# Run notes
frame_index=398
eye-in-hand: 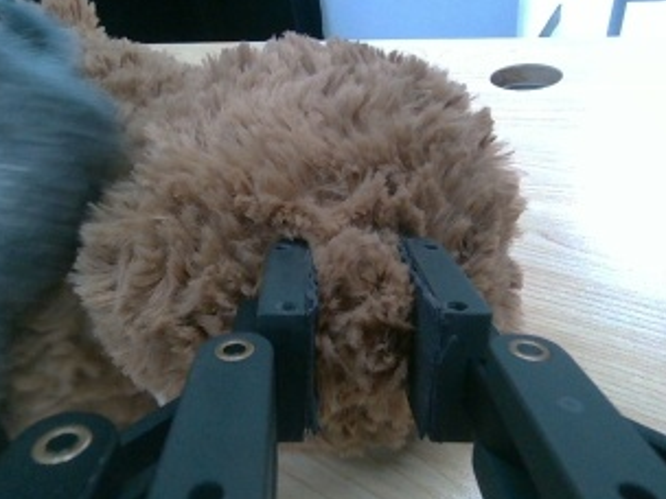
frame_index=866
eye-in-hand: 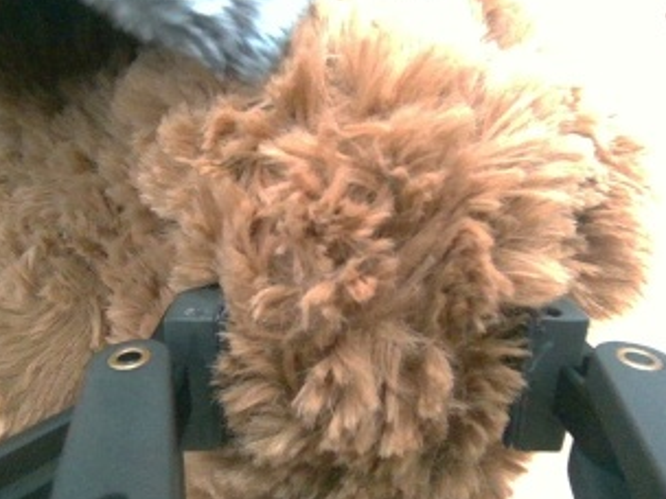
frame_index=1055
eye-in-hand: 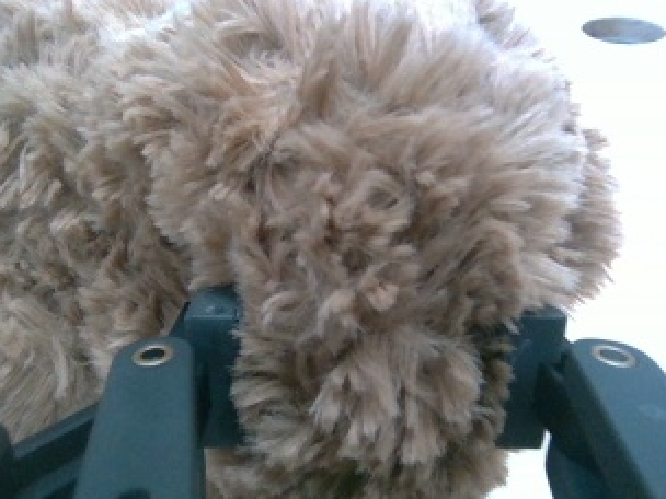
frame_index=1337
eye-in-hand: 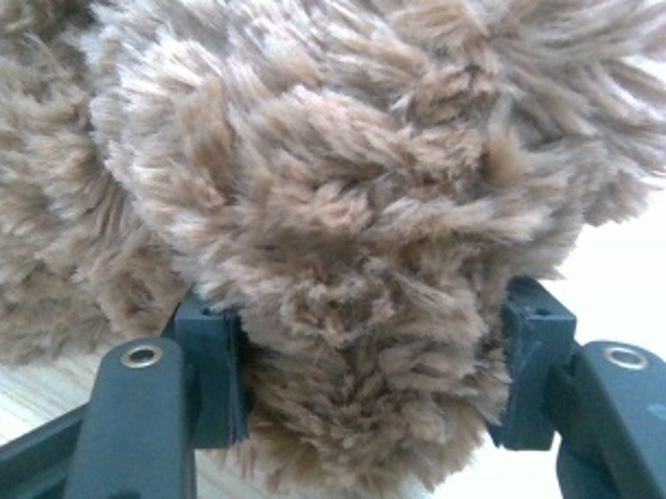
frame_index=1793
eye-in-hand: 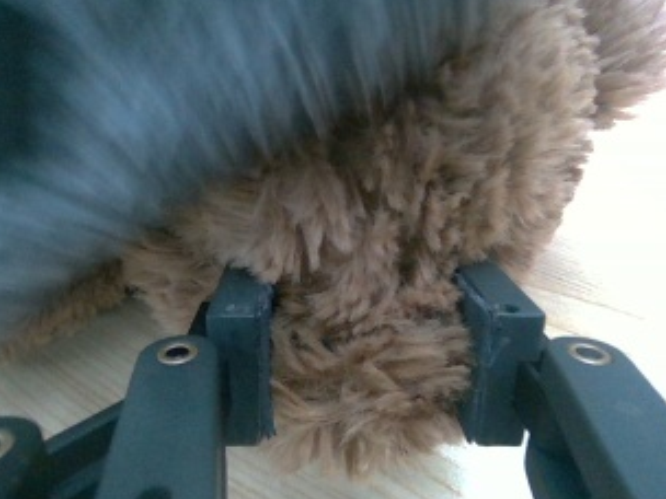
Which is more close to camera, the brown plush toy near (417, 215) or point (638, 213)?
The brown plush toy near (417, 215).

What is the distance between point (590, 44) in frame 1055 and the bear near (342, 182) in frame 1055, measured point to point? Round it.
12 inches.

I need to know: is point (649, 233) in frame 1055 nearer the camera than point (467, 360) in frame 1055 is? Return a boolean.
False

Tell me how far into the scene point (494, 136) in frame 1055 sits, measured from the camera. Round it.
3 inches.

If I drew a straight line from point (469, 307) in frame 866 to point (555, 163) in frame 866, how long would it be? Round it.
1 inch.

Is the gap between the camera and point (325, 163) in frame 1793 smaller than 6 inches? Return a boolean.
True

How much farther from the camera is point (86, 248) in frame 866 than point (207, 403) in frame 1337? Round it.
1 inch.

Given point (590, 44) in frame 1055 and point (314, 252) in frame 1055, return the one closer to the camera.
Point (314, 252) in frame 1055.

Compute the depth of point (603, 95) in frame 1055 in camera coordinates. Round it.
10 inches.

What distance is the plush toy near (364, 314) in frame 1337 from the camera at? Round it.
3 inches.

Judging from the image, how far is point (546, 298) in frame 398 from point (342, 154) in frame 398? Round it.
5 inches.

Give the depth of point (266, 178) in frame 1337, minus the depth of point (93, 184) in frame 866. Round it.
-1 inch.

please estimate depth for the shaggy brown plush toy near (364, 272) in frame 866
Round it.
3 inches.

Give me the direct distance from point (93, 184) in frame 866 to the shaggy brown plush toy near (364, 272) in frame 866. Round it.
3 inches.

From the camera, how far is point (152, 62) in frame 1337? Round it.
3 inches.

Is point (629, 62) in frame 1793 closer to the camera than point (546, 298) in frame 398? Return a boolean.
True

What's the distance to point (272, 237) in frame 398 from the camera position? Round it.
4 inches.

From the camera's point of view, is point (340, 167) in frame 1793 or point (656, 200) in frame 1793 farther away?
Point (656, 200) in frame 1793.

